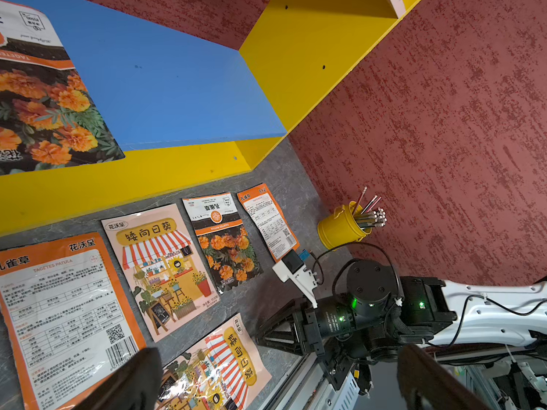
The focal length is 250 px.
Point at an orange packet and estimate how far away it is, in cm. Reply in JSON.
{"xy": [54, 282], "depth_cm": 28.3}
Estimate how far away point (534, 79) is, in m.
0.530
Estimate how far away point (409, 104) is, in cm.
67.0
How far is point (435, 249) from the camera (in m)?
0.707
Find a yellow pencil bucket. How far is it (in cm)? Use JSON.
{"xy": [338, 230], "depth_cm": 66.5}
